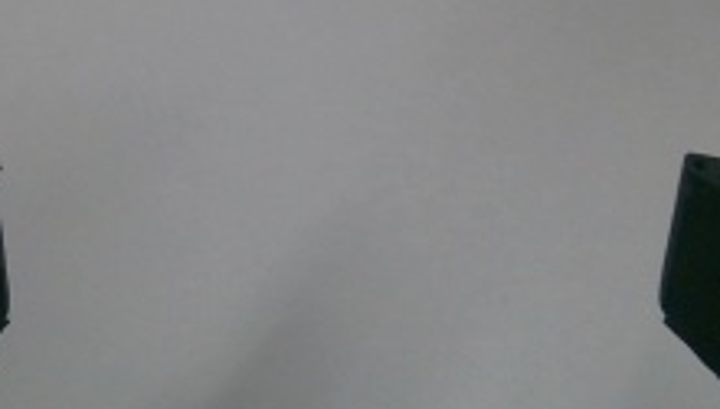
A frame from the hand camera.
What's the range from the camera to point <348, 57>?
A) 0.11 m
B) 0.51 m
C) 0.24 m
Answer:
C) 0.24 m
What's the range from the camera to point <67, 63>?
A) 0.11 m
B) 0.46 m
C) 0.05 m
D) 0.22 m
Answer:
D) 0.22 m
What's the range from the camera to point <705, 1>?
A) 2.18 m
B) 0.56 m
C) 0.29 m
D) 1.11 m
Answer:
C) 0.29 m
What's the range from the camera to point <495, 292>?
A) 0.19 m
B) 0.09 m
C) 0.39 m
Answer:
A) 0.19 m
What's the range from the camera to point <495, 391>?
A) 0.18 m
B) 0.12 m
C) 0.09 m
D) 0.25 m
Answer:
A) 0.18 m
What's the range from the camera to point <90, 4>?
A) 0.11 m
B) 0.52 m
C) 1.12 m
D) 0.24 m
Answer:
D) 0.24 m
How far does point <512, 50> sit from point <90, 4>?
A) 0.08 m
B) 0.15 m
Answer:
B) 0.15 m
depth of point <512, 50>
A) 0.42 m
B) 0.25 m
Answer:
B) 0.25 m
